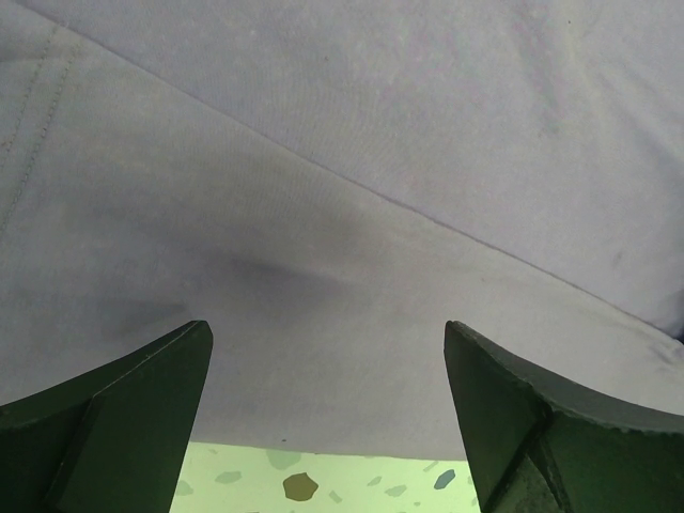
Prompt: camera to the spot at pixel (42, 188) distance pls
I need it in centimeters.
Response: 13.4 centimeters.

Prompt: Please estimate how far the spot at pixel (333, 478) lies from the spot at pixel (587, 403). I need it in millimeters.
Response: 176 millimeters.

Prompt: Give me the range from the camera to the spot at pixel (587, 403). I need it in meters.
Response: 0.076 meters.

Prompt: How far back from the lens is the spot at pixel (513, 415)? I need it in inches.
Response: 3.5 inches.

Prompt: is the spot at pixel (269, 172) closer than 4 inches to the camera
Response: No.

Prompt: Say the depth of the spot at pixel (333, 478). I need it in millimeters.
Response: 219 millimeters.

